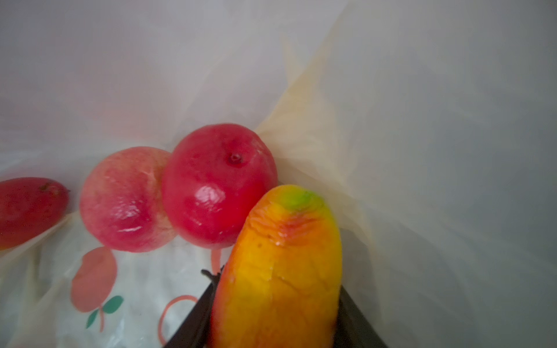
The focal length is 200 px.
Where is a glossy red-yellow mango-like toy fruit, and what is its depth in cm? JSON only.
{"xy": [283, 255], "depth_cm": 6.5}
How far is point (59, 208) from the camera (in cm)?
18.0
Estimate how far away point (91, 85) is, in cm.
25.1
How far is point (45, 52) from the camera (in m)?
0.327
